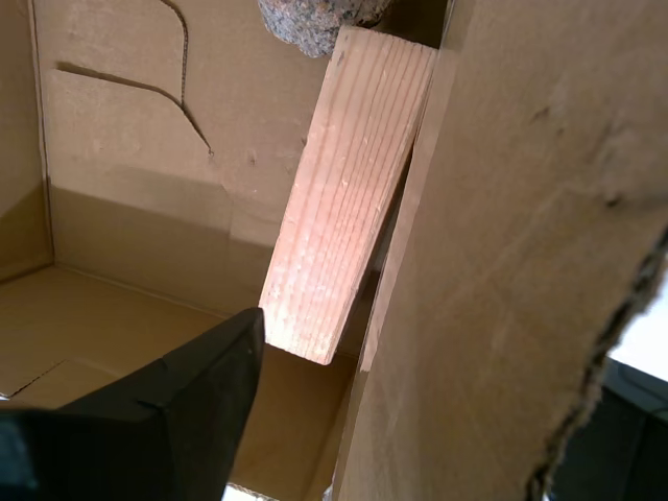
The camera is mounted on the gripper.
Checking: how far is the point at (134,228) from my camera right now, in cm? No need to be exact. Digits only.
25
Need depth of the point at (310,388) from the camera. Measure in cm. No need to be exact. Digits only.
21
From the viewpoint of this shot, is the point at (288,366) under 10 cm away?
No
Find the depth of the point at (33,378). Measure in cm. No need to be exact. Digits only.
18
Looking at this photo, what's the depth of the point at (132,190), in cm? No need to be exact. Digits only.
24
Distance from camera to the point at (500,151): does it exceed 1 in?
Yes
